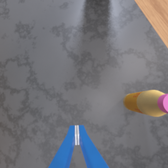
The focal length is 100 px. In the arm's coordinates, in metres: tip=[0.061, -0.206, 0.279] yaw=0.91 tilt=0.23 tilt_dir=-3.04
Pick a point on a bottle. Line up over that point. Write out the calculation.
Bottle: at (155, 103)
Spot straight below the gripper: (85, 112)
Error right in the image ≈ 0.124 m
Error up in the image ≈ 0.029 m
Image right, in the arm's axes = (cos(yaw), sin(yaw)) = (cos(0.91), sin(0.91)) = (0.614, 0.790)
Image up, in the arm's axes = (-sin(yaw), cos(yaw)) = (-0.790, 0.614)
Move = error right · image right + error up · image up = 0.124 · (0.614, 0.790) + 0.029 · (-0.790, 0.614) = (0.053, 0.116) m
New position = tip + move = (0.061, -0.206) + (0.053, 0.116) = (0.114, -0.090) m
Distance to move = √(0.053² + 0.116²) = 0.128 m
Lined up to begin with (within 0.02 m)? 0.128 ≥ 0.02, so no
